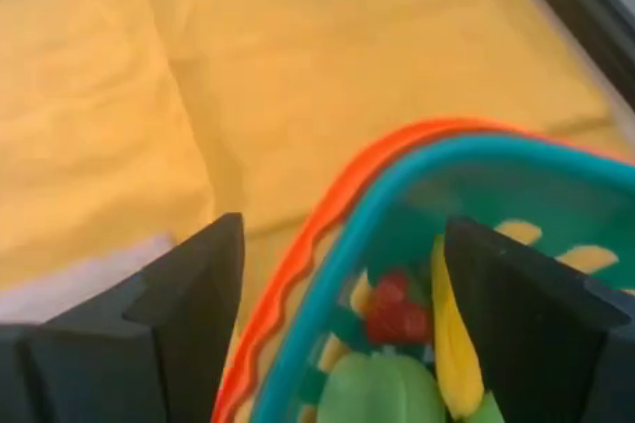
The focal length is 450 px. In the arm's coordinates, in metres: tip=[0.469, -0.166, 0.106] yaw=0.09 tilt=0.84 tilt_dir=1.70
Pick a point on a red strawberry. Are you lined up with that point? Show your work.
Red strawberry: pixel (388, 330)
Where the gripper would land if lowered vertically: (333, 321)
Error right in the image ~ 0.020 m
Error up in the image ~ -0.008 m
Image right, in the arm's axes = (cos(yaw), sin(yaw)) = (cos(0.09), sin(0.09)) = (0.996, 0.090)
Image up, in the arm's axes = (-sin(yaw), cos(yaw)) = (-0.090, 0.996)
Move = error right * image right + error up * image up = 0.020 * (0.996, 0.090) + (-0.008) * (-0.090, 0.996) = (0.021, -0.006) m
Goal = tip + move = (0.469, -0.166) + (0.021, -0.006) = (0.490, -0.172) m
Distance to move = sqrt(0.021**2 + (-0.006)**2) = 0.022 m
Lined up (within 0.02 m)? 0.022 >= 0.02, so no
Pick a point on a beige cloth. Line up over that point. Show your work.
Beige cloth: pixel (132, 78)
Where the gripper would land if lowered vertically: (333, 321)
Error right in the image ~ -0.112 m
Error up in the image ~ 0.135 m
Image right, in the arm's axes = (cos(yaw), sin(yaw)) = (cos(0.09), sin(0.09)) = (0.996, 0.090)
Image up, in the arm's axes = (-sin(yaw), cos(yaw)) = (-0.090, 0.996)
Move = error right * image right + error up * image up = -0.112 * (0.996, 0.090) + 0.135 * (-0.090, 0.996) = (-0.124, 0.124) m
Goal = tip + move = (0.469, -0.166) + (-0.124, 0.124) = (0.345, -0.042) m
Distance to move = sqrt((-0.124)**2 + 0.124**2) = 0.175 m
Already lined up (within 0.02 m)? 0.175 >= 0.02, so no
